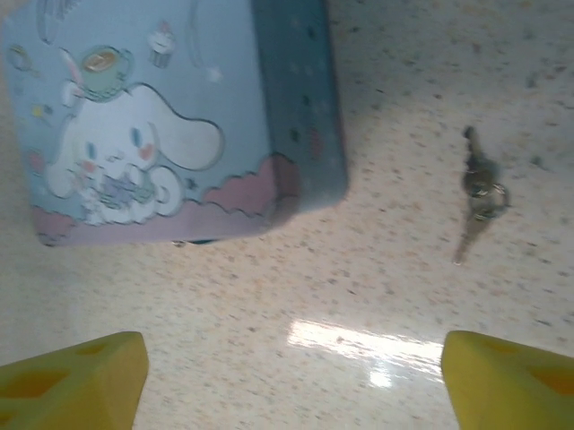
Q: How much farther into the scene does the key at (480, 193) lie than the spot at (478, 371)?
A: 7.6 cm
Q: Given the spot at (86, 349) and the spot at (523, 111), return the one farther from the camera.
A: the spot at (523, 111)
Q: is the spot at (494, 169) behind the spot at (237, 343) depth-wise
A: no
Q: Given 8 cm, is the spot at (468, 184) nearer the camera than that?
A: no
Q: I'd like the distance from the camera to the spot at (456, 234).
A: 16.0 cm
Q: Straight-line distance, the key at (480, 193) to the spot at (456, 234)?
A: 2.1 cm
